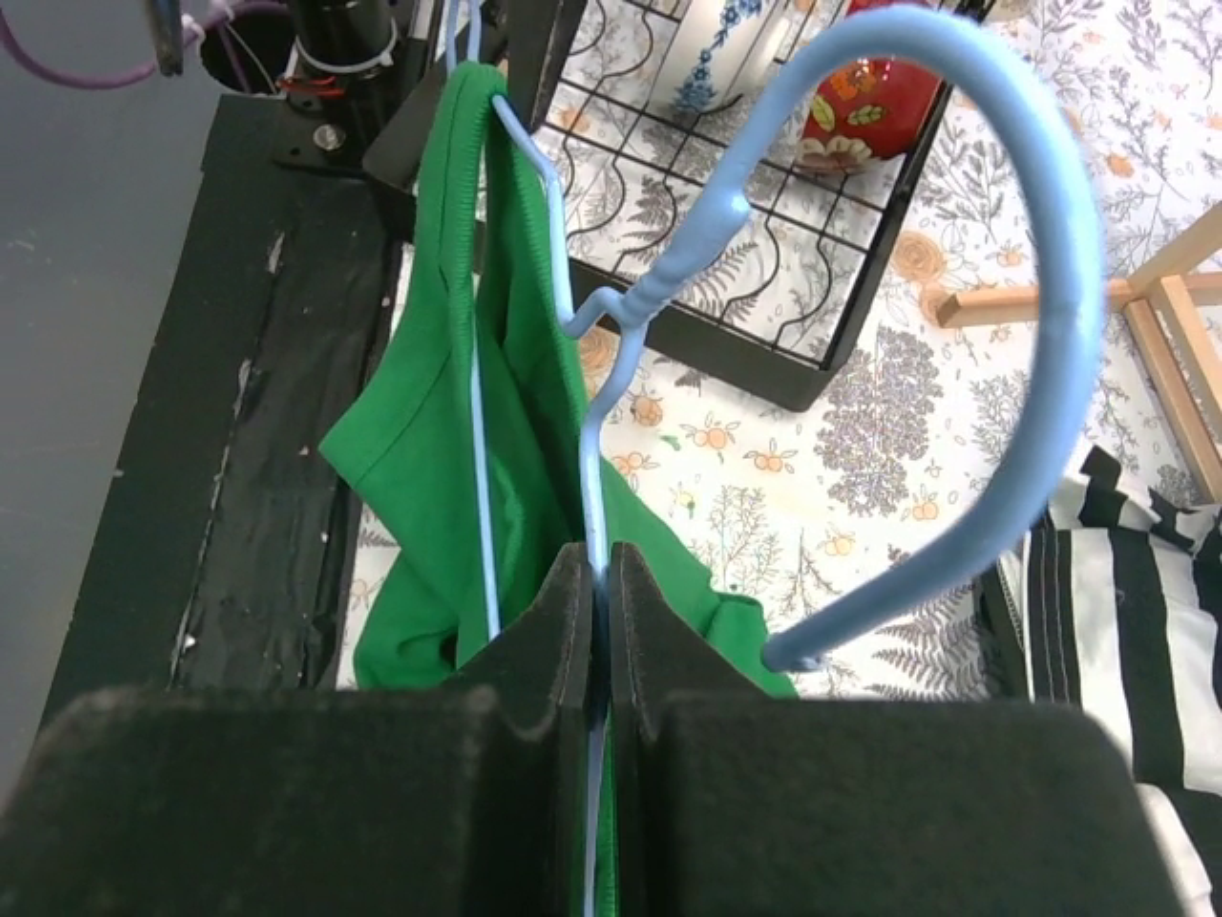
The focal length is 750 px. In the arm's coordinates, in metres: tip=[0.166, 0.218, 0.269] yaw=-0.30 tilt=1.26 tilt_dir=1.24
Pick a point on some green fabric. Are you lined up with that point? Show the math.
Green fabric: at (401, 444)
Going straight down, the gripper lands at: (554, 688)
Offset right in the picture: about -0.071 m
Offset up in the picture: about 0.088 m
Picture right, in the arm's axes = (cos(yaw), sin(yaw)) = (cos(-0.30), sin(-0.30)) = (0.955, -0.296)
Picture up, in the arm's axes = (-sin(yaw), cos(yaw)) = (0.296, 0.955)
Move = offset right * picture right + offset up * picture up = -0.071 * (0.955, -0.296) + 0.088 * (0.296, 0.955) = (-0.042, 0.105) m
Target = tip + move = (0.166, 0.218) + (-0.042, 0.105) = (0.124, 0.323) m
Length of the move = sqrt((-0.042)^2 + 0.105^2) = 0.113 m
Lined up (within 0.02 m)? 0.113 >= 0.02, so no
